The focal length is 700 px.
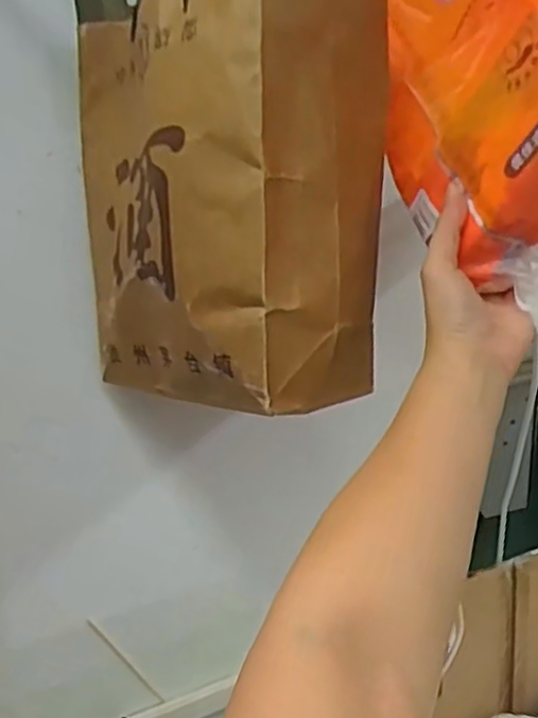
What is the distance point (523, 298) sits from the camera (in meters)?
0.466

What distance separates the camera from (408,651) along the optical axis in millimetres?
279

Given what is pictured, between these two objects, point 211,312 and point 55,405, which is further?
point 55,405

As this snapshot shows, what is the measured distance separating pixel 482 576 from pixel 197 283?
0.620 meters

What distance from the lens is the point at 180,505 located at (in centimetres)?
63.9

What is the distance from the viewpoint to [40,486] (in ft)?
1.851

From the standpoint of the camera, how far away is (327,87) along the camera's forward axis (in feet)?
1.427

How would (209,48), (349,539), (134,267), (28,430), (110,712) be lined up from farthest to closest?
(110,712) > (28,430) > (134,267) > (209,48) > (349,539)

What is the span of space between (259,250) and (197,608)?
384mm

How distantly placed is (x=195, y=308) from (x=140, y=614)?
0.333 m

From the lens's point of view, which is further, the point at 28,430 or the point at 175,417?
the point at 175,417

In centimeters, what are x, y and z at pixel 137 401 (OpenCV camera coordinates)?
(-10.9, 3.7, 59.8)

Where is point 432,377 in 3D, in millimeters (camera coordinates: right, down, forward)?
(98, 12, 421)

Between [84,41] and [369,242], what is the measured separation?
0.241 m

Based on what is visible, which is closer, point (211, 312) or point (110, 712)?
point (211, 312)

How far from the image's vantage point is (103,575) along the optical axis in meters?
0.611

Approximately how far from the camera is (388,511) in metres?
0.318

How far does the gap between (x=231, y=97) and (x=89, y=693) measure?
1.661 feet

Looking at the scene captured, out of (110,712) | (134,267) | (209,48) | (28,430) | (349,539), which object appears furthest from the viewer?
(110,712)

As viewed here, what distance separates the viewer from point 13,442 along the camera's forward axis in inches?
21.21

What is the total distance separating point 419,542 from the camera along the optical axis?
0.314 m

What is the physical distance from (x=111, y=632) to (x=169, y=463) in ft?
0.536

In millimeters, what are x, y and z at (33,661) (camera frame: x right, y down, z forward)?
(-203, 260, 588)
